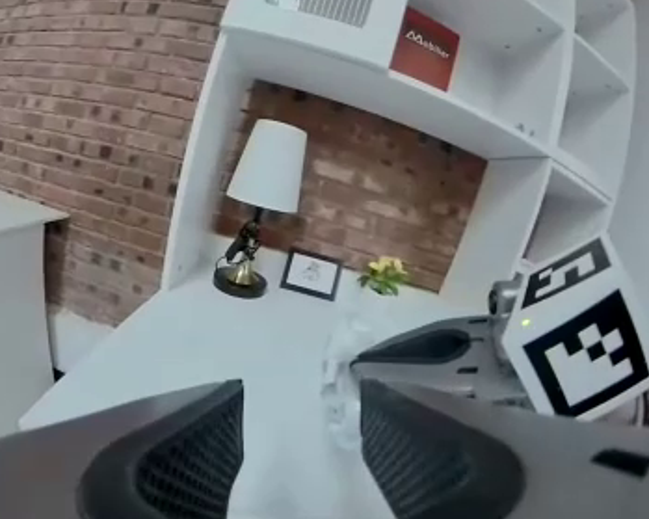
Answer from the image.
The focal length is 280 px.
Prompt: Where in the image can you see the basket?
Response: I don't see the basket anywhere in the frame.

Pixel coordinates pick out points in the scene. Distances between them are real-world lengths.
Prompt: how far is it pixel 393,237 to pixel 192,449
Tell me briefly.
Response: ~83.4 centimeters

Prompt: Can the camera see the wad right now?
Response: Yes

